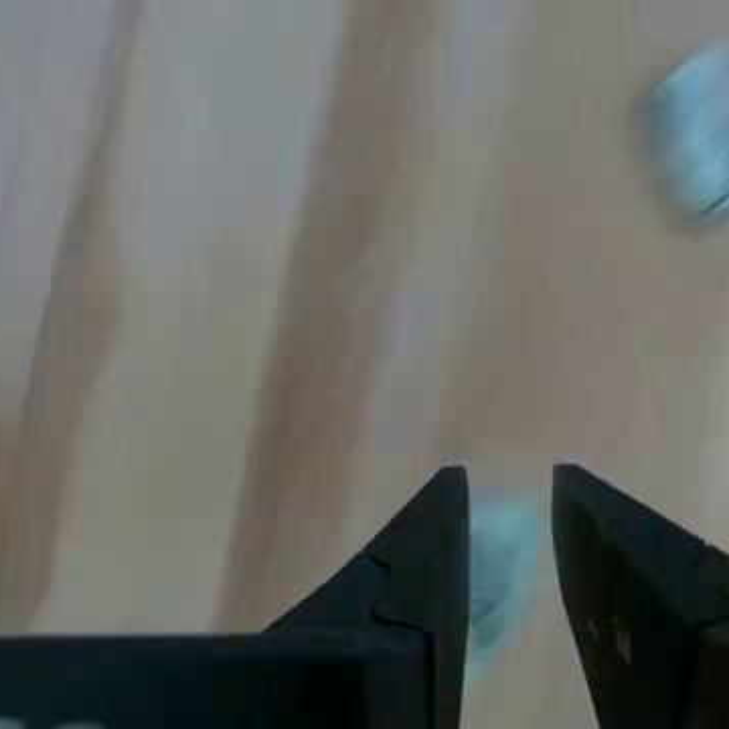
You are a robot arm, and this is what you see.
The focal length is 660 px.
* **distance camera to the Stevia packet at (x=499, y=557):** 18.9 centimeters
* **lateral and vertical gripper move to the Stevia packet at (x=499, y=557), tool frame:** 0.5 centimeters right and 6.0 centimeters down
